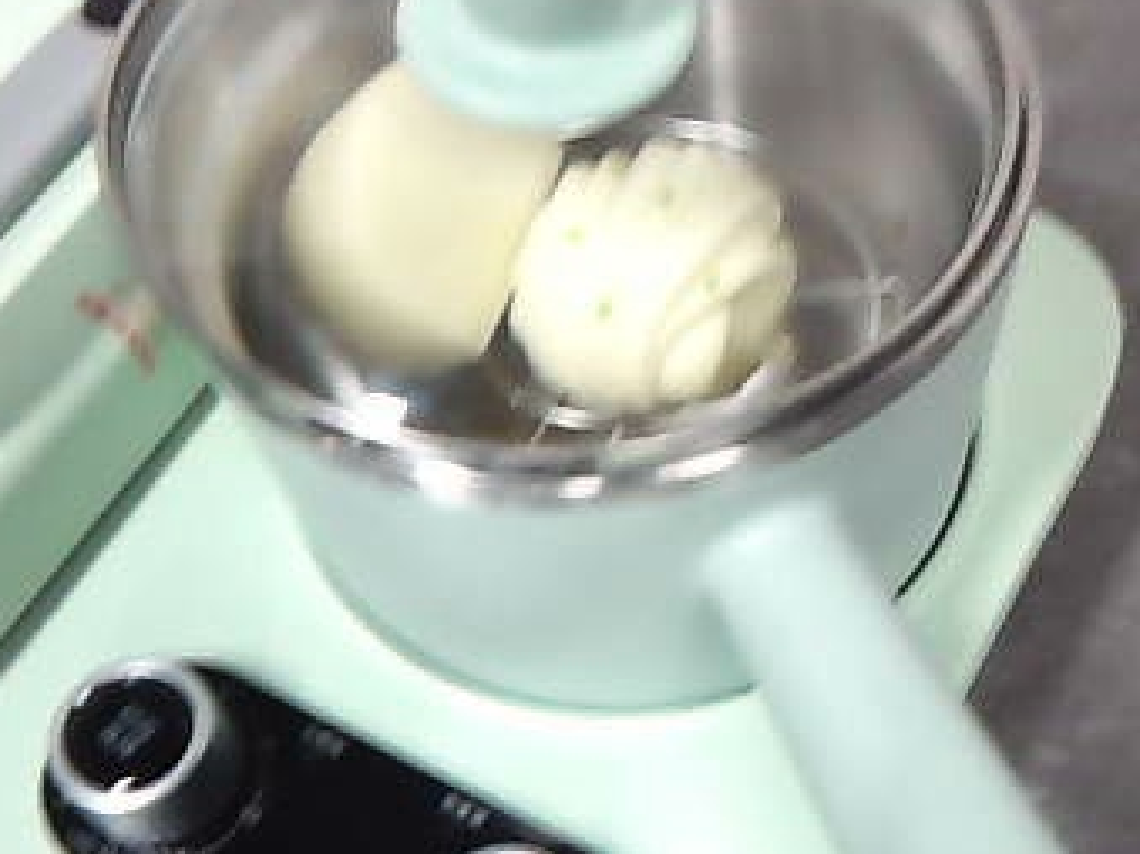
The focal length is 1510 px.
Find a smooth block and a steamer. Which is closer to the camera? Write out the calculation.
Smooth block: pixel (408, 210), depth: about 28.8 cm
Steamer: pixel (593, 566), depth: about 25.3 cm
Depths: 25.3 < 28.8
Answer: steamer
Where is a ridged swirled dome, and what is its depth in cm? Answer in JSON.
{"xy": [650, 274], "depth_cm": 28.1}
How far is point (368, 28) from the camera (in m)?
0.30
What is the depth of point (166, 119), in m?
0.27
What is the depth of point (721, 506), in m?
0.24
